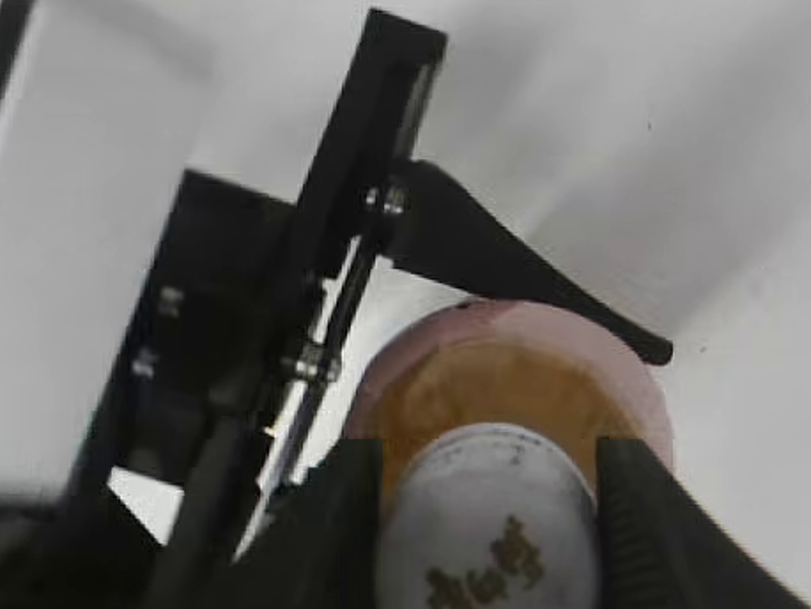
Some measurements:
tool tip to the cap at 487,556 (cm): 2.1
